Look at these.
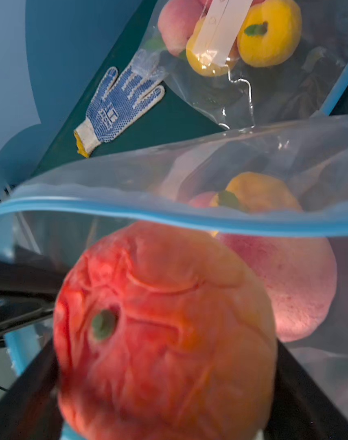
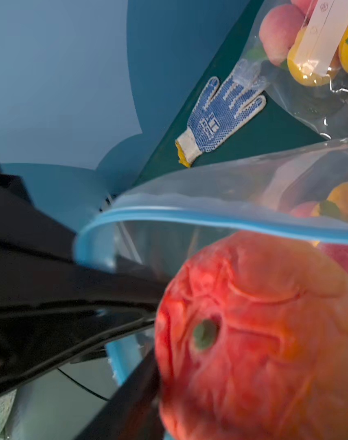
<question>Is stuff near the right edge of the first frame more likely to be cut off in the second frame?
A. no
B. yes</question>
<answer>B</answer>
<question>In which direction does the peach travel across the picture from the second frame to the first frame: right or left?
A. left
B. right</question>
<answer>A</answer>
